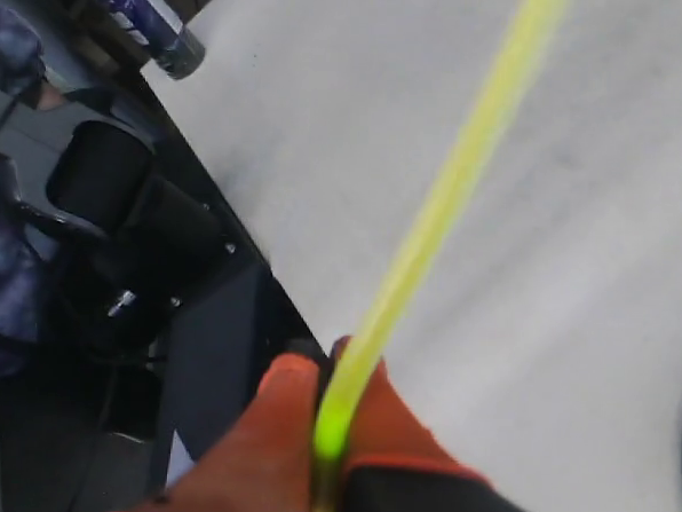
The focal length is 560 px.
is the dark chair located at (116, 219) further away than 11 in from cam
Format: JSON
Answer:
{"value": true}
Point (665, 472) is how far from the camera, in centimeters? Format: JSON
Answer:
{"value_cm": 30.3}
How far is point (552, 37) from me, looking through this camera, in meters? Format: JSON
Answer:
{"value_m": 0.482}
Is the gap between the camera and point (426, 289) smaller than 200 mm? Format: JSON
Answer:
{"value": false}
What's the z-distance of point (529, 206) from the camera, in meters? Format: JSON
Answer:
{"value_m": 0.416}
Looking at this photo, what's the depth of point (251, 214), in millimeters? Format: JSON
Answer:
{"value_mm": 571}
